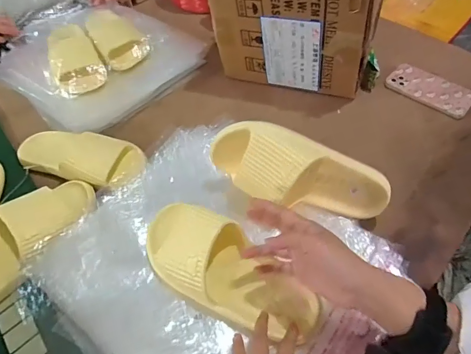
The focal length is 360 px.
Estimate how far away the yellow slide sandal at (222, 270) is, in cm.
46.3
